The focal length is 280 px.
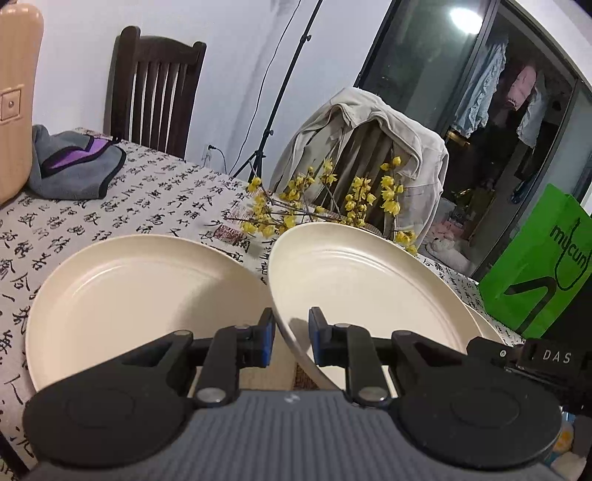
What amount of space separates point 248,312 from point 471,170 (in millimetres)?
3803

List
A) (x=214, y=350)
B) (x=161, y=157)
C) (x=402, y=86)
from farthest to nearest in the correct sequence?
1. (x=402, y=86)
2. (x=161, y=157)
3. (x=214, y=350)

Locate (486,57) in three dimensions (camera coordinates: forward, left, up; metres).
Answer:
(1.574, -1.737, 1.695)

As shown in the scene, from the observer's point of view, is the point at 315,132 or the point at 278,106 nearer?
the point at 315,132

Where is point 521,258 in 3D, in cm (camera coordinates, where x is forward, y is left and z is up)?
(38.1, -42.0, -2.1)

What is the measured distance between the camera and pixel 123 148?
416 millimetres

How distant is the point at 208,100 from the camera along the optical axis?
1067 mm

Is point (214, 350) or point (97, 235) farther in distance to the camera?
point (97, 235)

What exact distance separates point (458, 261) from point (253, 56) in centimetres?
255.4

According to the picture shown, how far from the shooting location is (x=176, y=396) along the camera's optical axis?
56 millimetres

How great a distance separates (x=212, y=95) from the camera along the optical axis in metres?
1.085

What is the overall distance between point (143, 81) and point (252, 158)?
102.5cm

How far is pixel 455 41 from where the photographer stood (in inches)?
49.01

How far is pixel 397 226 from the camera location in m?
1.039

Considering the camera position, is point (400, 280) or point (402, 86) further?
point (402, 86)

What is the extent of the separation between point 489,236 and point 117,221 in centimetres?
374.0

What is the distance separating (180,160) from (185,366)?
44.7 centimetres

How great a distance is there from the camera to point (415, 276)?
0.255 meters

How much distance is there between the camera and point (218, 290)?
0.238 m

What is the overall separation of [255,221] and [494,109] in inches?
127.10

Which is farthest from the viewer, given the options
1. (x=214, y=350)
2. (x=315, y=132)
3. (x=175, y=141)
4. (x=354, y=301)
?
(x=315, y=132)

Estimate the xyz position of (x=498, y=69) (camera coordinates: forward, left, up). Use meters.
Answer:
(1.564, -1.835, 1.587)

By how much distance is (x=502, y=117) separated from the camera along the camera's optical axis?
2226 millimetres
